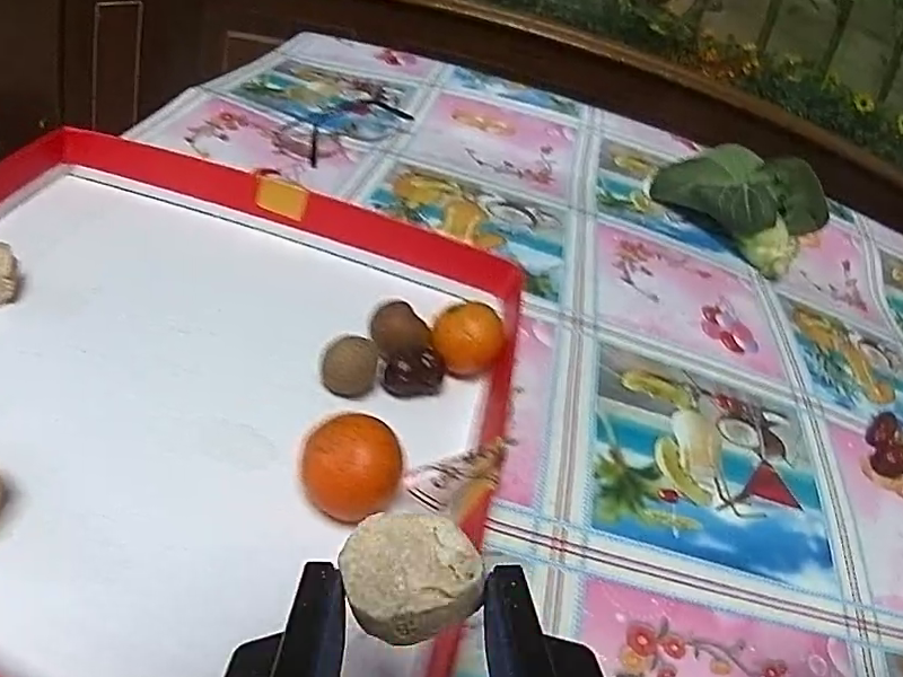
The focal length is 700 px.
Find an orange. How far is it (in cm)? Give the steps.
Pixel: (349, 453)
Opposite edges: (305, 489), (399, 442)
Size in pixels = √((399 − 305)² + (489 − 442)²) = 105 px
Actual size ≈ 3.2 cm
Depth = focal length × actual size ÷ size in pixels = 700 × 3.2 ÷ 105 = 21.3 cm
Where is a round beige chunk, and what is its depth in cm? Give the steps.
Pixel: (411, 570)
Opposite edges: (380, 514), (441, 631)
Size in pixels = √((441 − 380)² + (631 − 514)²) = 132 px
Actual size ≈ 2.4 cm
Depth = focal length × actual size ÷ size in pixels = 700 × 2.4 ÷ 132 = 12.7 cm
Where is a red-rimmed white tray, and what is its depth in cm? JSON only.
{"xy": [141, 402], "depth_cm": 23.5}
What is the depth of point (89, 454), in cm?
21.2
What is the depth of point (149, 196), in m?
0.34
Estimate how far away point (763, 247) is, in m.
0.46
